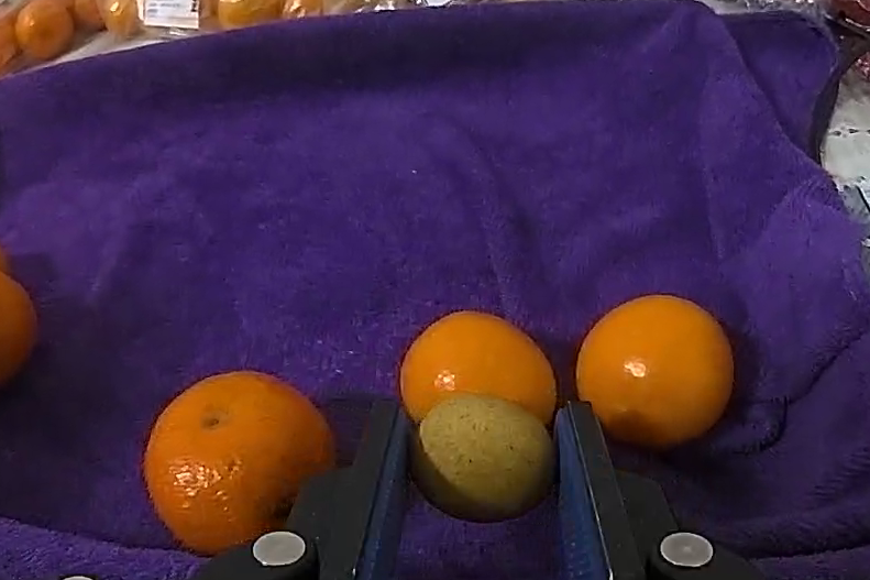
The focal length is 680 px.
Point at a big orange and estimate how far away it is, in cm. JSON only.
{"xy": [238, 460], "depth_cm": 12.0}
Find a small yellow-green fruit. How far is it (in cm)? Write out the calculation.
Pixel: (482, 455)
Edges: (483, 394), (483, 522)
Size in pixels = 522 − 394 = 128 px
True size ≈ 2.2 cm
Distance = focal length × true size ÷ size in pixels = 680 × 2.2 ÷ 128 = 11.7 cm
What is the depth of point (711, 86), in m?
0.201
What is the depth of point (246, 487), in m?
0.118
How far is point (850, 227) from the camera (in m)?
0.129
